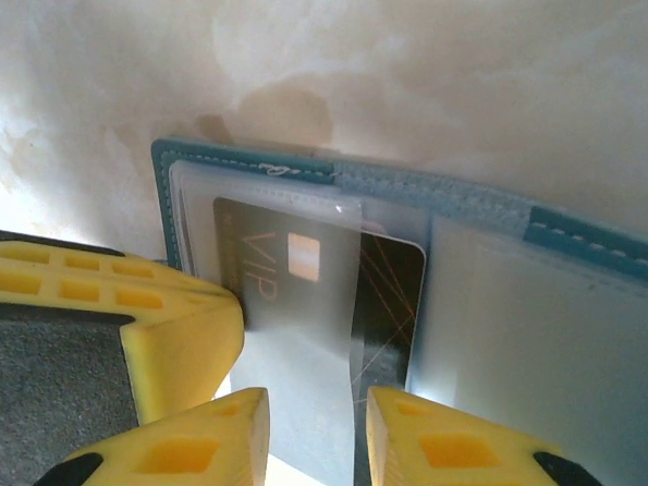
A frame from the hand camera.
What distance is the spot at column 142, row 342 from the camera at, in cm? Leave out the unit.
8.0
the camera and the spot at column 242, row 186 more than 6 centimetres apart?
Yep.
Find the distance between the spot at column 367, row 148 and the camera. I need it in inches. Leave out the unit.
3.6
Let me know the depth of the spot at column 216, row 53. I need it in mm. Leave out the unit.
100
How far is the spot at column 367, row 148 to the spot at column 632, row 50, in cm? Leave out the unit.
4.6
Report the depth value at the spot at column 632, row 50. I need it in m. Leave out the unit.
0.064
